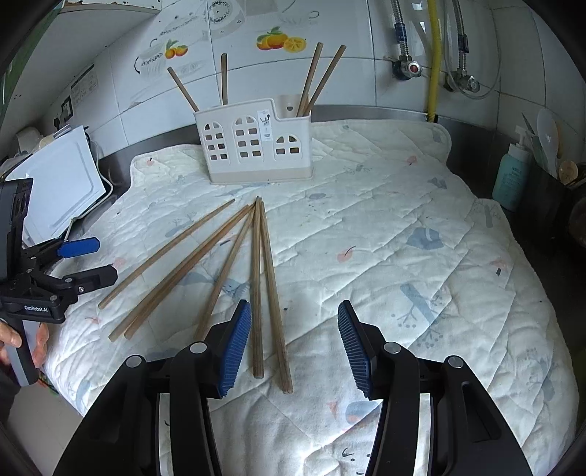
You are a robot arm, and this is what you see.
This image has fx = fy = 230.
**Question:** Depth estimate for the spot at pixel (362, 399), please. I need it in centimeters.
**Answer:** About 11.4 cm.

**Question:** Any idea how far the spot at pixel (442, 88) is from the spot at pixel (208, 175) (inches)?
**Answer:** Approximately 21.5 in.

